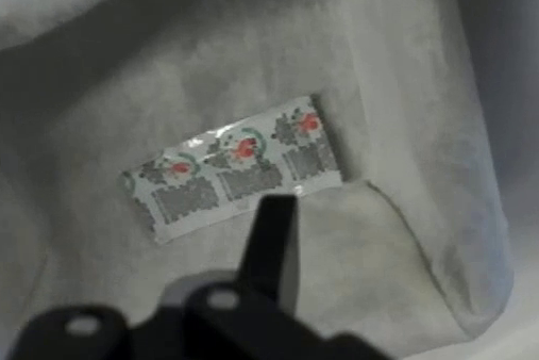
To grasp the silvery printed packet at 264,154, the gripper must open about 33 mm.
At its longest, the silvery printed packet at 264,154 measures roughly 72 mm.
